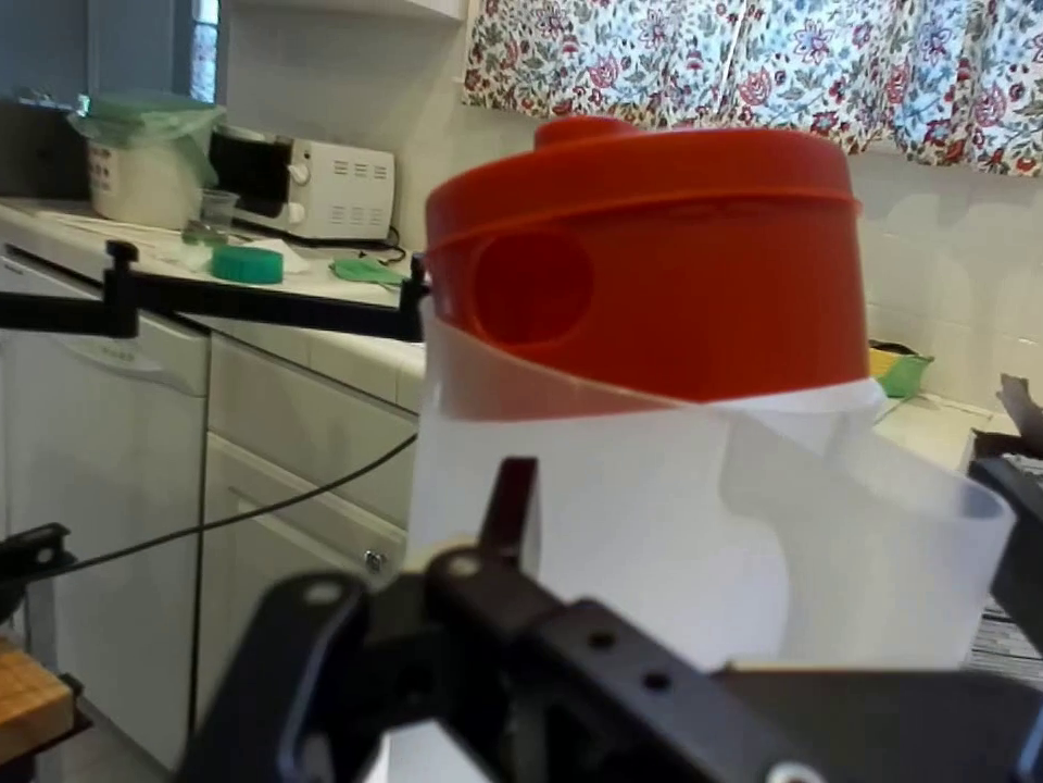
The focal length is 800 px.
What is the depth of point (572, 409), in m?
0.174
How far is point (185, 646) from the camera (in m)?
1.165
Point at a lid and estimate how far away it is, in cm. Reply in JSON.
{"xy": [597, 166], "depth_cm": 17.2}
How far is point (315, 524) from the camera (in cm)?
98.8
